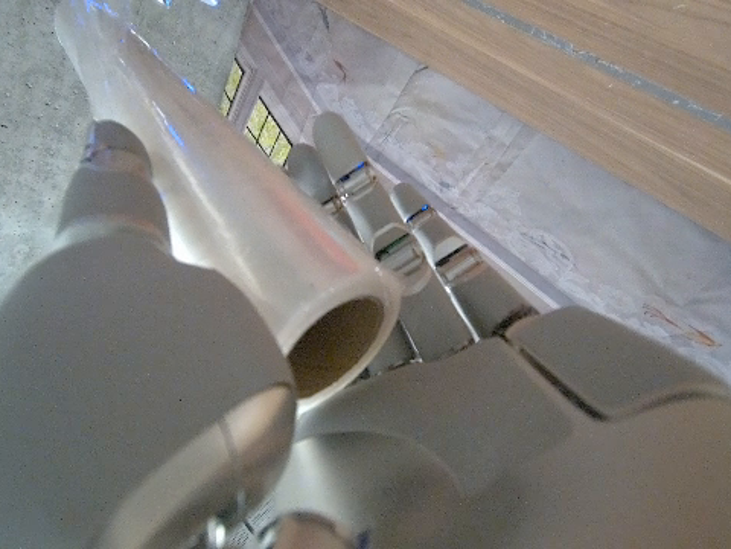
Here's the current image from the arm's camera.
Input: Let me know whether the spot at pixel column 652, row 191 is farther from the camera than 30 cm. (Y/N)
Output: Y
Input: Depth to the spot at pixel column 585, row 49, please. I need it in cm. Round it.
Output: About 35 cm from the camera.
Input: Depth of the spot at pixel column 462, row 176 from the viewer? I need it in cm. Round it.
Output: Depth: 66 cm.
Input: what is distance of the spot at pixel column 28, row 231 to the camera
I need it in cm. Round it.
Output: It's 82 cm away.
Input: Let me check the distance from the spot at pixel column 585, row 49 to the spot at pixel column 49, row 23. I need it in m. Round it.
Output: Roughly 0.94 m.
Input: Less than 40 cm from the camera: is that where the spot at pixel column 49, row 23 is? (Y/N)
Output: N
